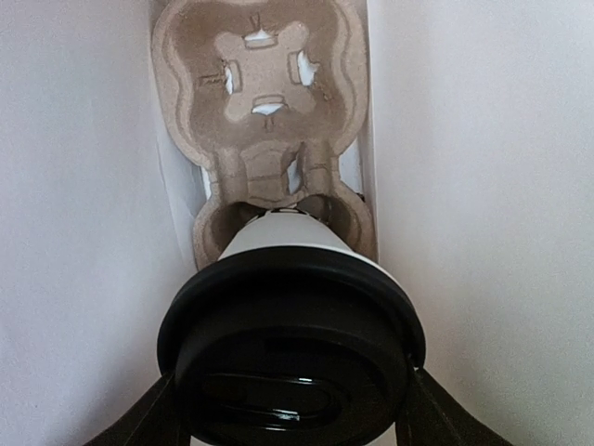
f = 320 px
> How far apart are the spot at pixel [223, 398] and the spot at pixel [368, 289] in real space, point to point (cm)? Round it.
~5 centimeters
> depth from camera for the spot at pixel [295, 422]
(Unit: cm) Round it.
~8 centimeters
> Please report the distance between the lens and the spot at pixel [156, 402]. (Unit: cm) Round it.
~7 centimeters
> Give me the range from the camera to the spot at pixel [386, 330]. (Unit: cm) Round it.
~8 centimeters
